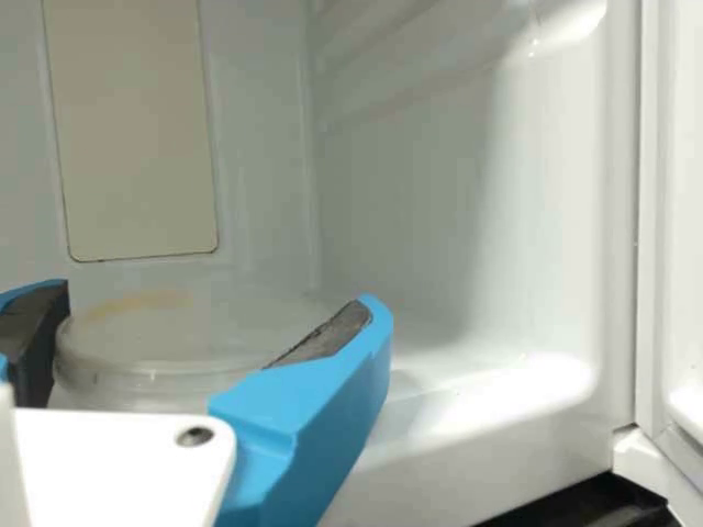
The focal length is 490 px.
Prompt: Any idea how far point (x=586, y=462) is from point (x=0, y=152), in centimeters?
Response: Around 33.0 centimeters.

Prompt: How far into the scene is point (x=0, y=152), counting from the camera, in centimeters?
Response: Around 28.5 centimeters.

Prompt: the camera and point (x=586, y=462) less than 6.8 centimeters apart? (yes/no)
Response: No.

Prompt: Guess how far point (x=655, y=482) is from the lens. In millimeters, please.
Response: Around 157 millimeters.

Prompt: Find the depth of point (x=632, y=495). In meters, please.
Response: Around 0.168 meters.

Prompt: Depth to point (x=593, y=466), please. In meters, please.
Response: Around 0.165 meters.

